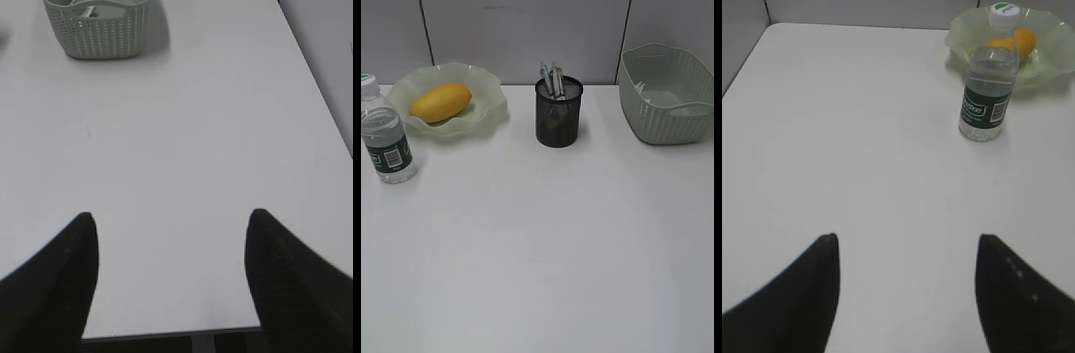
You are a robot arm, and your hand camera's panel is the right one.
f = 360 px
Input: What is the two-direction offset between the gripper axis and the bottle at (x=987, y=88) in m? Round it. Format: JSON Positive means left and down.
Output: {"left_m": -0.10, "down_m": 0.00}
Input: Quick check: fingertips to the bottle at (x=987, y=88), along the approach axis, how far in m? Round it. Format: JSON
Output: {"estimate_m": 0.33}
